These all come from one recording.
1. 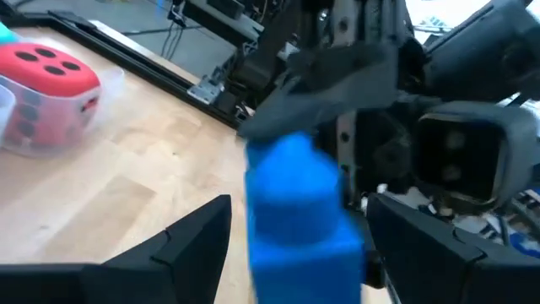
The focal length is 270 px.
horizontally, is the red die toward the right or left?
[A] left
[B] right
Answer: [A] left
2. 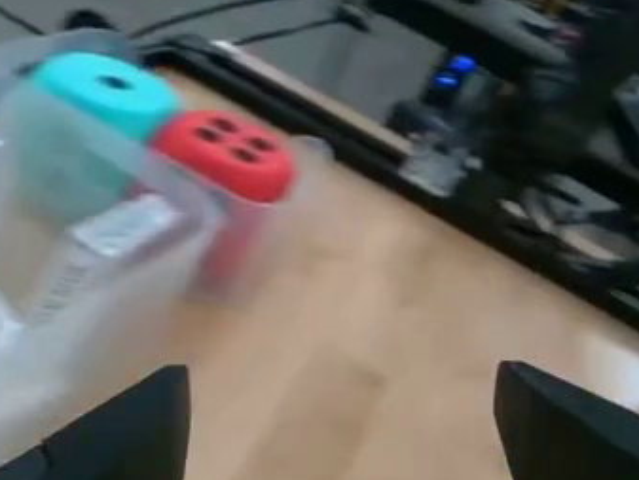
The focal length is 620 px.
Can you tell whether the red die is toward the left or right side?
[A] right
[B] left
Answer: [B] left
